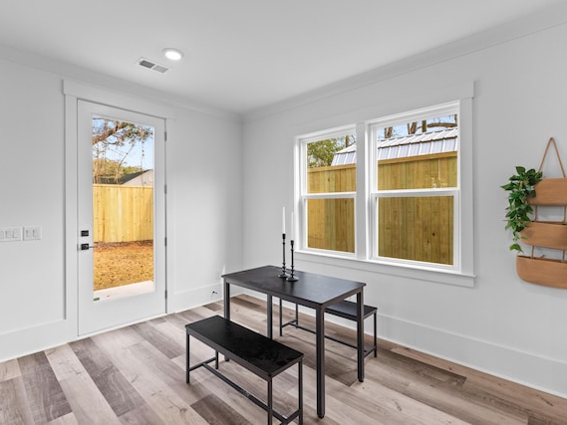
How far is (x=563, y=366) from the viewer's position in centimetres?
207

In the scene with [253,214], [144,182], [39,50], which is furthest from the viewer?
[253,214]

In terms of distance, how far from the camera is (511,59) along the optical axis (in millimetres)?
2246

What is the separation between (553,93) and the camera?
2.09 m

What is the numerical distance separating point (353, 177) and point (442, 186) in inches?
35.8

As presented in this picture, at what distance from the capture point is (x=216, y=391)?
2189 millimetres

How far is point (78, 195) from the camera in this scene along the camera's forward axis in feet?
9.81

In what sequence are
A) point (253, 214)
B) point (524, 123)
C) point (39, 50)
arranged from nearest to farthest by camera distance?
point (524, 123), point (39, 50), point (253, 214)

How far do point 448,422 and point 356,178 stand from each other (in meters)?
2.13

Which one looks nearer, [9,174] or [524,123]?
[524,123]

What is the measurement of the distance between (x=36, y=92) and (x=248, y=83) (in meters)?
1.88

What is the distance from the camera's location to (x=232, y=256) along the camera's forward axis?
437 centimetres

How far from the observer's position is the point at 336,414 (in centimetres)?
193

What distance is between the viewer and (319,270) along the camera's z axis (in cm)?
354

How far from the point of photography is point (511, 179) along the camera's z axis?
215 cm

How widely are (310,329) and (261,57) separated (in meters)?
2.60

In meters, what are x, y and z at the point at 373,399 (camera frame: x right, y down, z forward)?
(0.59, 1.24, 2.07)

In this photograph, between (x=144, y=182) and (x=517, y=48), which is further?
(x=144, y=182)

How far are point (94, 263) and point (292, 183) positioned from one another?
7.36 ft

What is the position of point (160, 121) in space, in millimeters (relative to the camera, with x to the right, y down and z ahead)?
(-1386, -1028, 3586)

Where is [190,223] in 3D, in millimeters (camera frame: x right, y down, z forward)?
(-1140, 134, 3894)

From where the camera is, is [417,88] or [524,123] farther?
[417,88]

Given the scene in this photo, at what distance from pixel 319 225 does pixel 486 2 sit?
8.00 ft
